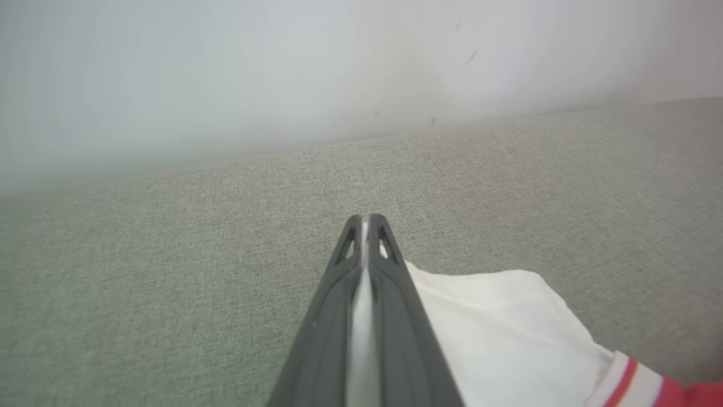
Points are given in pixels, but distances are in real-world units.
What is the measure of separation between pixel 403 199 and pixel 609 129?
0.905 ft

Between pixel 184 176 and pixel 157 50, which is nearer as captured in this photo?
pixel 184 176

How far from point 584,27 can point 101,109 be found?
587 mm

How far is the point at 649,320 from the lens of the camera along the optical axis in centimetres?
14.5

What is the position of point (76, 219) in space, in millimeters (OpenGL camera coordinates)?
(-180, -2, -163)

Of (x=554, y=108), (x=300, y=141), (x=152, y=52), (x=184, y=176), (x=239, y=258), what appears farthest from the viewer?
(x=554, y=108)

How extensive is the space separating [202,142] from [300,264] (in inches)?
9.98

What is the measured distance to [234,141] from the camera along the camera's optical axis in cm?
33.0

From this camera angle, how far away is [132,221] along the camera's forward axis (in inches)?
6.46

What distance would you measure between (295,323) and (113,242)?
0.120m

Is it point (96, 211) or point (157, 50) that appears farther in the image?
point (157, 50)

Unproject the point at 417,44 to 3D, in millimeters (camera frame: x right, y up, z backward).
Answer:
(64, 196, -308)

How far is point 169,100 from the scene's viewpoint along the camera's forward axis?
10.73 inches

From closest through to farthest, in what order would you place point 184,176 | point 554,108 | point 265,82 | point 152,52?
point 184,176 → point 152,52 → point 265,82 → point 554,108

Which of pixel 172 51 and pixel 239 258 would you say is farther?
pixel 172 51

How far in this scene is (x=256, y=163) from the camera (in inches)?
8.42

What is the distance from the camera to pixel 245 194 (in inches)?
7.34

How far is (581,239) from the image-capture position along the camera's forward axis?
0.178m

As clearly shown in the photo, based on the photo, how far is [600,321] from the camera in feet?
0.468

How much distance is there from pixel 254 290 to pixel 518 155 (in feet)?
0.775

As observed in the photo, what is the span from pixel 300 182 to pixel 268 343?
0.363ft

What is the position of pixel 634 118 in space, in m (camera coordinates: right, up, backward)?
(0.323, 0.115, -0.305)

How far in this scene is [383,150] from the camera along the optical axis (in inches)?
9.19
